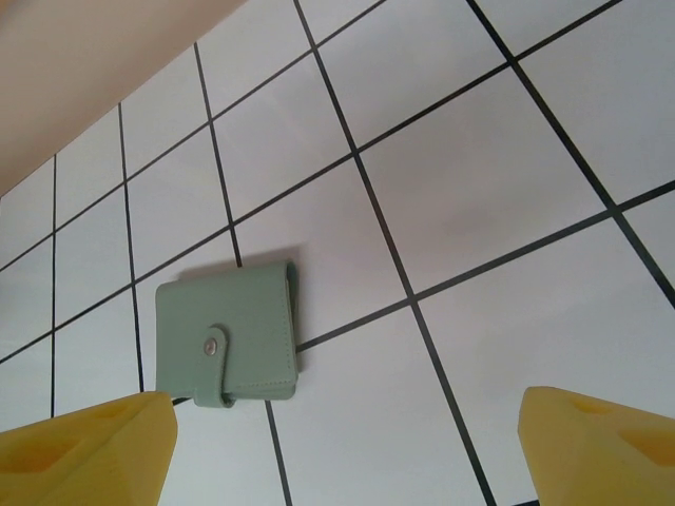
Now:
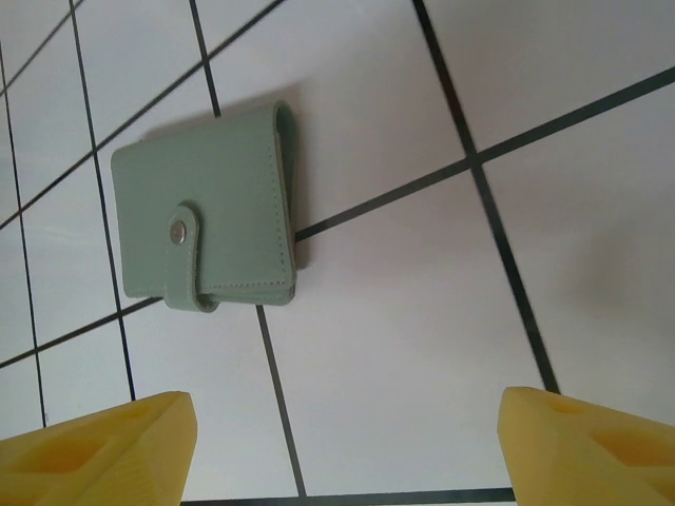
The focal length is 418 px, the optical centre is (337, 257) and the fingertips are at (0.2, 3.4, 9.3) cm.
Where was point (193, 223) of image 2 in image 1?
[222, 340]
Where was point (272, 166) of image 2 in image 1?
[283, 301]
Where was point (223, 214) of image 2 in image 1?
[245, 333]
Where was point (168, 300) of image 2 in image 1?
[196, 399]
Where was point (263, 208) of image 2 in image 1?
[275, 329]
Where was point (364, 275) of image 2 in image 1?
[344, 376]
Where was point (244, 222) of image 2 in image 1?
[261, 339]
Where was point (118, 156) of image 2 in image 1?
[161, 291]
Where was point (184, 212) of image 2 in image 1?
[215, 332]
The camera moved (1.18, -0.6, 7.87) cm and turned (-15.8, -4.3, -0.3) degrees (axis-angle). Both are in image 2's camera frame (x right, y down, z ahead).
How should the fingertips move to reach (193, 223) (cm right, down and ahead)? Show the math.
Same point in image 1: (222, 340)
Lens distortion: small
With the camera's turn undone = (222, 340) rotated by (15.8, 4.3, 0.3) degrees = (257, 223)
Disparity in x = 257 - 193 = 64 px
Pixels from centre = 257 - 337 = -80 px
Depth = (focal length · move right - pixels from centre · move ahead) / disparity = (418 · 1.18 - (-80) · 7.87) / 64 = (493.24 - (-629.6)) / 64 = 1122.84 / 64 = 17.5 cm
Right of the camera = (x - centre x) · depth / focal length = (193 - 337) · 17.5 / 418 = -6.0 cm
Down from the camera = (y - centre y) · depth / focal length = (223 - 257) · 17.5 / 418 = -1.4 cm
Offset = (right, down, depth) - fingertips = (-6.0, -1.4, 17.5) - (0.2, 3.4, 9.3) = (-6.2, -4.8, 8.2) cm
Between the fingers? no
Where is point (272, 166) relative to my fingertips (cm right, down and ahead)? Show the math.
Same point in image 1: (283, 301)
Lens distortion: small
With the camera's turn undone = (283, 301) rotated by (15.8, 4.3, 0.3) degrees = (315, 185)
Disparity in x = 315 - 272 = 43 px
Pixels from centre = 315 - 337 = -22 px
Depth = (focal length · move right - pixels from centre · move ahead) / disparity = (418 · 1.18 - (-22) · 7.87) / 43 = (493.24 - (-173.14)) / 43 = 666.38 / 43 = 15.5 cm
Right of the camera = (x - centre x) · depth / focal length = (272 - 337) · 15.5 / 418 = -2.4 cm
Down from the camera = (y - centre y) · depth / focal length = (166 - 257) · 15.5 / 418 = -3.4 cm
Offset = (right, down, depth) - fingertips = (-2.4, -3.4, 15.5) - (0.2, 3.4, 9.3) = (-2.6, -6.8, 6.2) cm
Between the fingers? no
